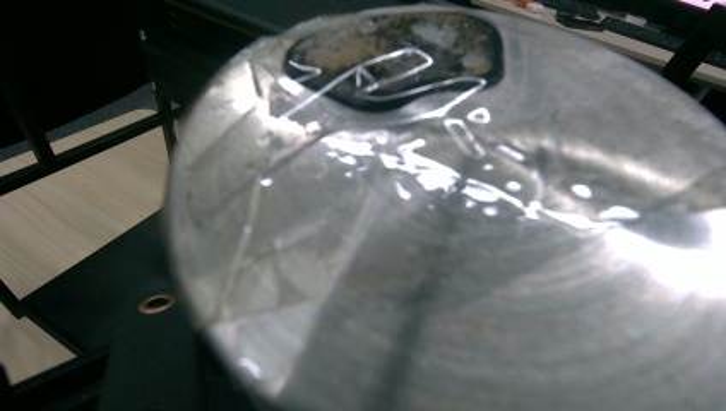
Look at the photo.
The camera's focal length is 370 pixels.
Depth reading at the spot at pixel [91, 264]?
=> 35.0 cm from the camera.
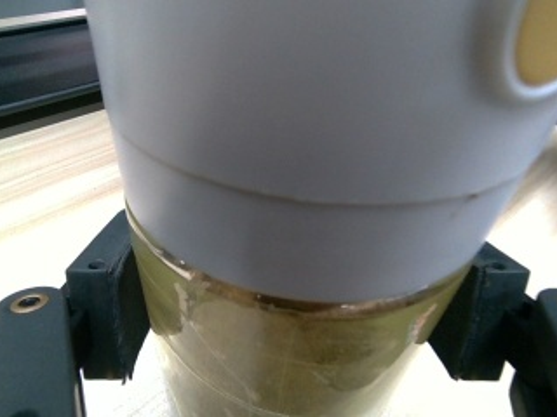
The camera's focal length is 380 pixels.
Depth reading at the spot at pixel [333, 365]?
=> 6.5 cm from the camera.
